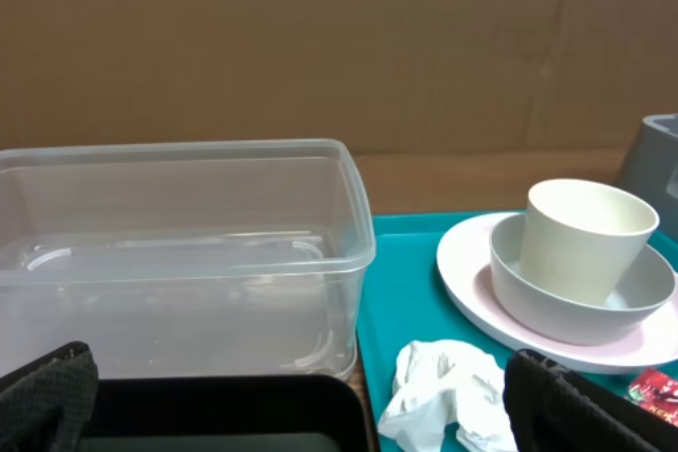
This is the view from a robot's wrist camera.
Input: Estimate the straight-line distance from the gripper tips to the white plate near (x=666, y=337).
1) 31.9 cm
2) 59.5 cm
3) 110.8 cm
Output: 1
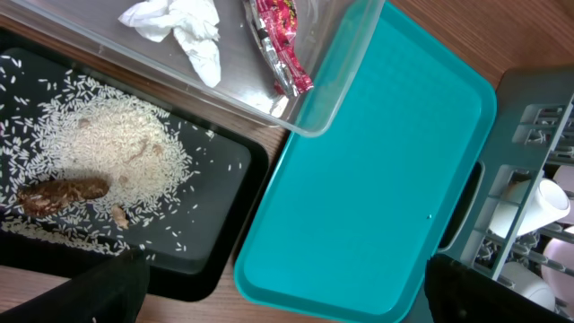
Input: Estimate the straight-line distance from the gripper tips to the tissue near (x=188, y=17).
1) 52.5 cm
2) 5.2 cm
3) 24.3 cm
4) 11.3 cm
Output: 3
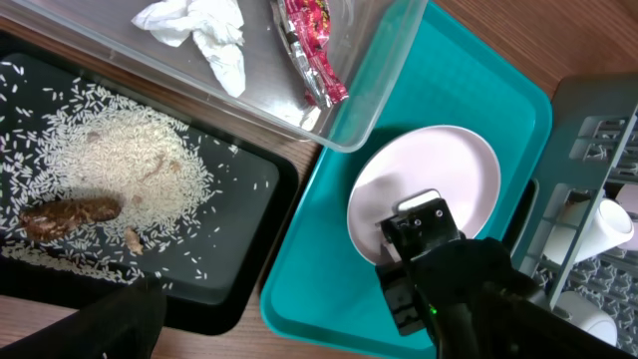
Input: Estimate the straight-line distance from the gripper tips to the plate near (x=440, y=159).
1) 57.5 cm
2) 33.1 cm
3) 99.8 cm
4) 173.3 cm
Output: 2
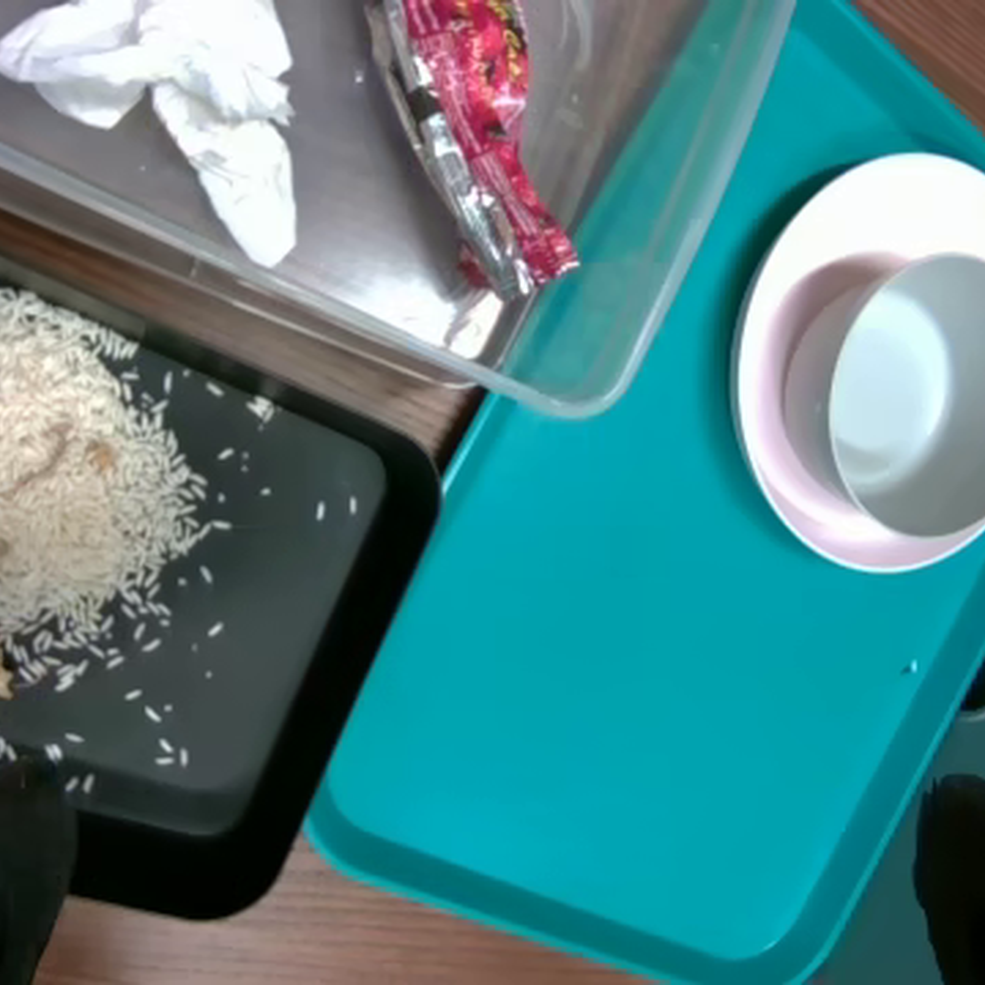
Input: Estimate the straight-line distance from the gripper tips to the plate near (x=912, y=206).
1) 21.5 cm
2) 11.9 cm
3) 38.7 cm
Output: 3
